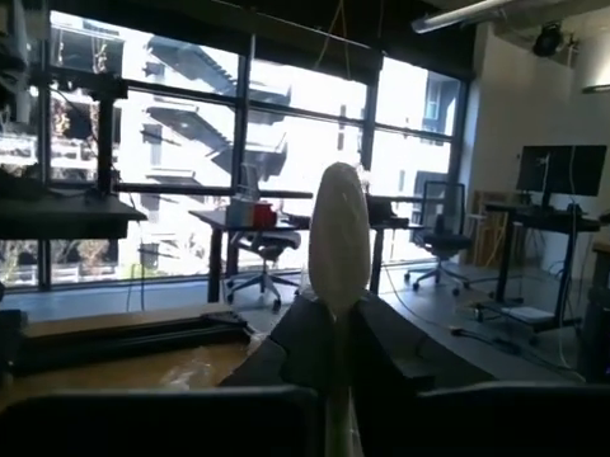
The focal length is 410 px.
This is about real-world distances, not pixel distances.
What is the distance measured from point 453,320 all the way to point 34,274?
131.42 inches

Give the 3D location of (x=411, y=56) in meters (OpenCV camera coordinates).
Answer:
(1.138, -1.850, 4.416)

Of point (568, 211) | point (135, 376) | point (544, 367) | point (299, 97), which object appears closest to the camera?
point (135, 376)

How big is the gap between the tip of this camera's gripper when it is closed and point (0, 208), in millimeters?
1014

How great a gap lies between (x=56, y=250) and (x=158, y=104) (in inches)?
56.98

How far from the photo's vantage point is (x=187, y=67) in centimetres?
345.7

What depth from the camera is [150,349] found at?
1.939 ft

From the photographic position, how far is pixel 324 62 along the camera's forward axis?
3.989 m

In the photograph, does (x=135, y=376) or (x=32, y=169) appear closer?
(x=135, y=376)

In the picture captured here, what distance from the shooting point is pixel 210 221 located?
8.339ft

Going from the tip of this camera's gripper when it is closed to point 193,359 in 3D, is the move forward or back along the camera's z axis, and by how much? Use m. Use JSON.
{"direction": "forward", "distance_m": 0.475}

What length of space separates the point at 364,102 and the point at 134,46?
89.56 inches

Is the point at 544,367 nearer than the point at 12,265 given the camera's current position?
Yes

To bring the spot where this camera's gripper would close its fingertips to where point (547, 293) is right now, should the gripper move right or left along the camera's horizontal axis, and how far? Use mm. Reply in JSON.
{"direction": "right", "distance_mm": 2036}

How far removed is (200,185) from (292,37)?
161.2cm

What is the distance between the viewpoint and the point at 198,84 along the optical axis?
3518 mm

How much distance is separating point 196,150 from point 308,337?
12.134 ft

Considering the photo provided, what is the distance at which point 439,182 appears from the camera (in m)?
4.718

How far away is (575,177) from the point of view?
2.877 meters

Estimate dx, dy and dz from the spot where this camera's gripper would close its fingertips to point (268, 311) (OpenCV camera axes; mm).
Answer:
(-288, 622, 3060)

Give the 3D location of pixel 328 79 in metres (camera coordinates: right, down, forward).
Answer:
(0.233, -1.488, 4.097)

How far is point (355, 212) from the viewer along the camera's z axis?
9.5cm

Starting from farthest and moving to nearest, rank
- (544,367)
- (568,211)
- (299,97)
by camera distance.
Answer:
1. (299,97)
2. (568,211)
3. (544,367)

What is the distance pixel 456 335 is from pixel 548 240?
1503 millimetres

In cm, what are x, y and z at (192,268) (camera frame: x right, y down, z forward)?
(-99.9, 35.5, 363.9)

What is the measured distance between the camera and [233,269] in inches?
141.47
